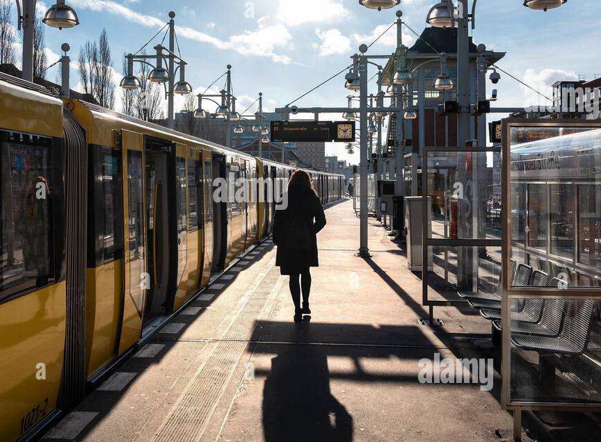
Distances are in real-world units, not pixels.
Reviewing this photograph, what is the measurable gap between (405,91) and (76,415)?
91.0 feet

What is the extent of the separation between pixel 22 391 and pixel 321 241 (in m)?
18.7

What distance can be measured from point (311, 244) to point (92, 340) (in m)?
3.77

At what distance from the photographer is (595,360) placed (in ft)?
18.6

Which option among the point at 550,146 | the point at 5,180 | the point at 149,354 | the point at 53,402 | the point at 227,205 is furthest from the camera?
the point at 227,205

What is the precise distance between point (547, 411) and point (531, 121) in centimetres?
217

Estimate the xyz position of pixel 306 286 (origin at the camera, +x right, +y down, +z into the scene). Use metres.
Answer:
(0.07, 0.88, 9.16)

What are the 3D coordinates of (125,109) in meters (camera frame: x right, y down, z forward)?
(-10.12, -6.46, 38.95)

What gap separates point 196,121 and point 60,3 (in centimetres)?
3947

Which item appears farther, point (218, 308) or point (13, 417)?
point (218, 308)

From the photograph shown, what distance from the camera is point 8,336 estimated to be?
409 cm

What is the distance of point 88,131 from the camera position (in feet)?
18.9

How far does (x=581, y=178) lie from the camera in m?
5.80

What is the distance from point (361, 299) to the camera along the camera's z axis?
1095 cm

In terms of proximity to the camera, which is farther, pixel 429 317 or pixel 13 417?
pixel 429 317

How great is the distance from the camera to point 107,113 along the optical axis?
6337 millimetres

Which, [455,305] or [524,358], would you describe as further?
[455,305]

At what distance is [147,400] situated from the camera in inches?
222

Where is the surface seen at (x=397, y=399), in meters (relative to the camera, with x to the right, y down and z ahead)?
(0.82, 1.51, 5.87)

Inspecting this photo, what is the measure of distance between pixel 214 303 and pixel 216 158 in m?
3.43

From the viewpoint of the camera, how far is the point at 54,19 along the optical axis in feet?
34.5

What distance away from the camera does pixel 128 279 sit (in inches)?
264

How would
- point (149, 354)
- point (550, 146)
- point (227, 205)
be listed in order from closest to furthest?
point (550, 146), point (149, 354), point (227, 205)
